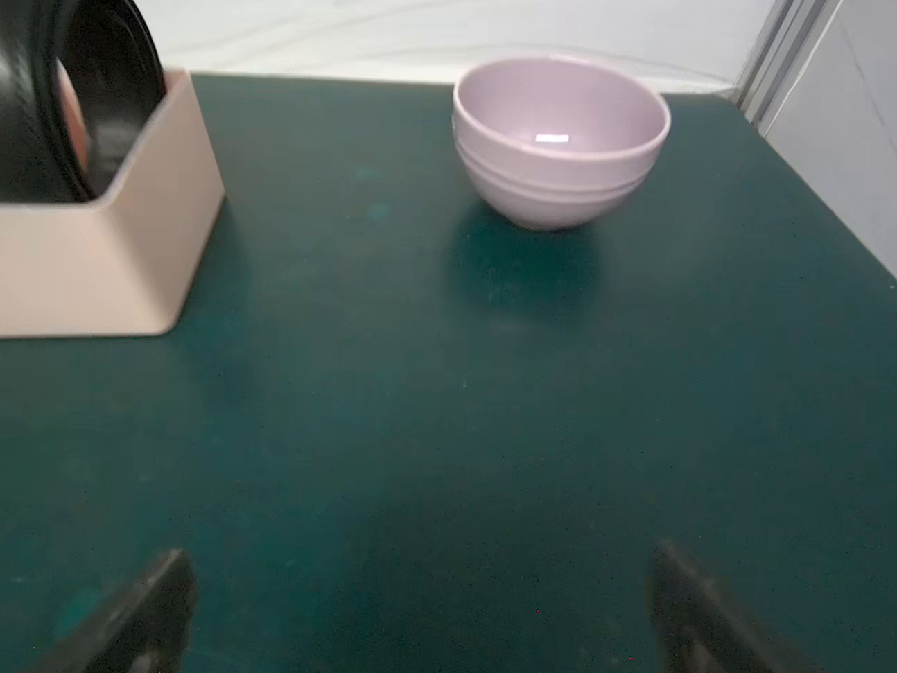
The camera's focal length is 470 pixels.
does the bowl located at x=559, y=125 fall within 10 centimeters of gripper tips no
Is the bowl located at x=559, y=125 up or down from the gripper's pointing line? up
